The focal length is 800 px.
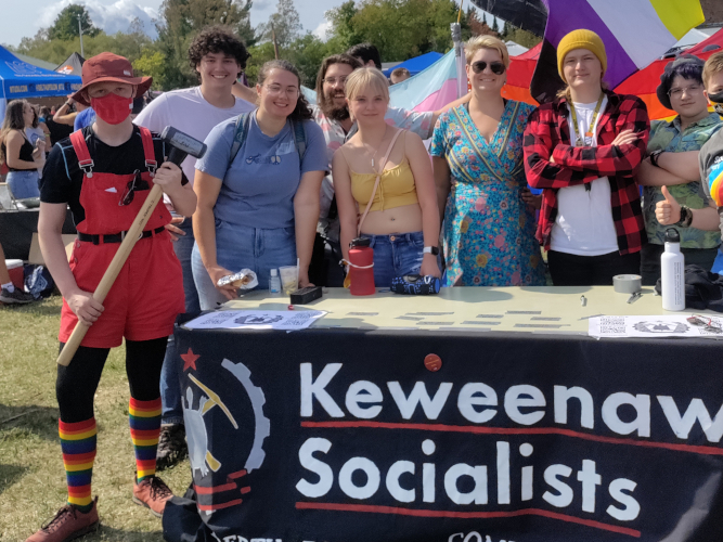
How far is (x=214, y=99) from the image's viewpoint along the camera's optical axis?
380cm

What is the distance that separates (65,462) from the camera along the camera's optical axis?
2.97 m

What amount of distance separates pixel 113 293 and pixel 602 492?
1.79 m

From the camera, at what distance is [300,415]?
268cm

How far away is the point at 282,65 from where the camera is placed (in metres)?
3.18

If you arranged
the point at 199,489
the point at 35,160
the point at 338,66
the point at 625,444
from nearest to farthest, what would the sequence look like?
the point at 625,444 < the point at 199,489 < the point at 338,66 < the point at 35,160

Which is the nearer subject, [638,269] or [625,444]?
[625,444]

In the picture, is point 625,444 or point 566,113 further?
point 566,113

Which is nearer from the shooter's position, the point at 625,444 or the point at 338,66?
the point at 625,444

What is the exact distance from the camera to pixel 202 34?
375cm

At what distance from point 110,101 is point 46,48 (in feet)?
282

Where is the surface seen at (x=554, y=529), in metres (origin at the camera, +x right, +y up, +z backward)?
(0.61, -0.82, -2.49)

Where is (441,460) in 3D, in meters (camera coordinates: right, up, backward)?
(0.26, -0.61, -2.56)

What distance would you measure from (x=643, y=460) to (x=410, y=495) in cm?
75

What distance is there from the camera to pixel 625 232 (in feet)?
10.1

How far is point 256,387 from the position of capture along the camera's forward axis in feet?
8.93

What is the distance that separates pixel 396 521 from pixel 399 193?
4.28 feet

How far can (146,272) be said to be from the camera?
294 cm

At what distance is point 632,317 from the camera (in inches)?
98.2

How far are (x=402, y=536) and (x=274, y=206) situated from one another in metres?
1.40

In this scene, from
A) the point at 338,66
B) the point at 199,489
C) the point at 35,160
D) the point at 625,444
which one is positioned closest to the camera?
the point at 625,444

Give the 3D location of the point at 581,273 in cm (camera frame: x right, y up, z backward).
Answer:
(89, -1, -318)

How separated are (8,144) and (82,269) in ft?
20.2
